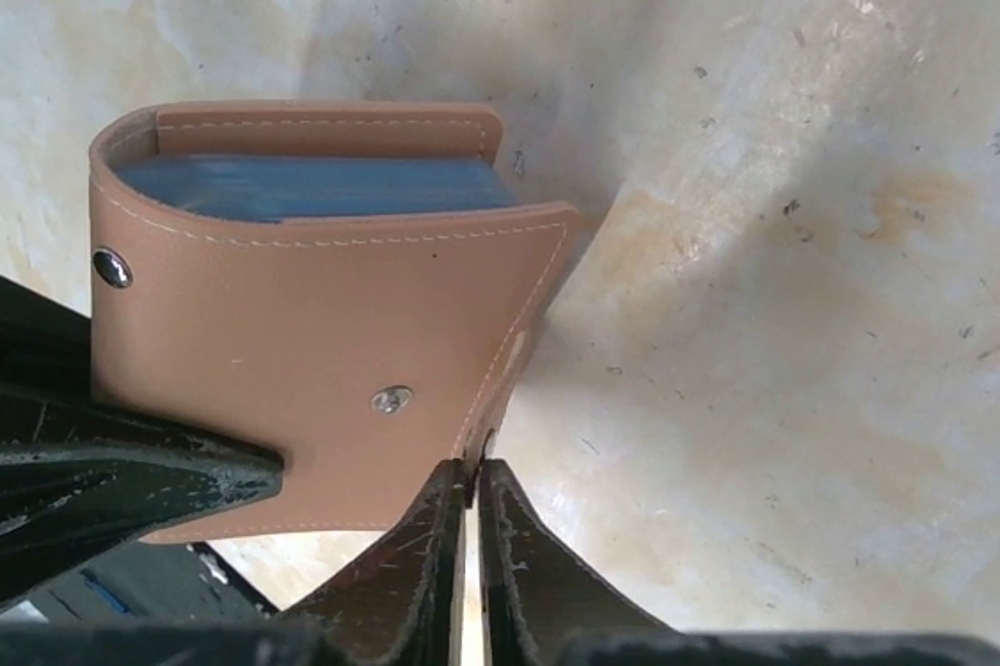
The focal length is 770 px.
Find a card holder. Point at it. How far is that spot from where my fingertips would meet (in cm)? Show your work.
Where the fingertips would meet: pixel (473, 472), depth ≈ 14.9 cm
Card holder: pixel (313, 334), depth ≈ 13.1 cm
Ahead = object depth - fingertip depth = 13.1 - 14.9 = -1.8 cm
Right of the fingertips ≈ -2.7 cm
Down from the fingertips ≈ -2.6 cm
Straight-line distance = sqrt(ahead^2 + right^2 + down^2) = sqrt((-1.8)^2 + (-2.7)^2 + (-2.6)^2) = 4.2 cm
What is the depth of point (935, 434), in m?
0.135
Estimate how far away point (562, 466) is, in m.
0.179
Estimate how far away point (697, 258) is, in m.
0.146
